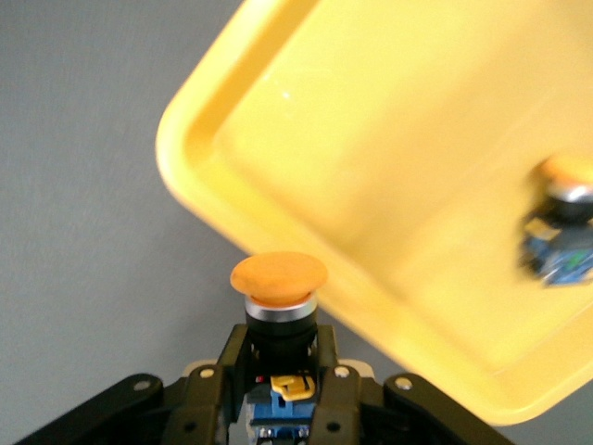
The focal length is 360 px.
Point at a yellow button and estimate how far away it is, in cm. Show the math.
Location: (276, 278)
Endpoints: (231, 279), (325, 279)
Size in the image = 325 − 231 = 94 px
True size ≈ 3.8 cm
Depth = focal length × true size / size in the image = 360 × 3.8 / 94 = 14.6 cm
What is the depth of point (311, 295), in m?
0.15
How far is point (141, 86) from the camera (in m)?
0.20
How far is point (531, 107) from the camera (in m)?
0.21
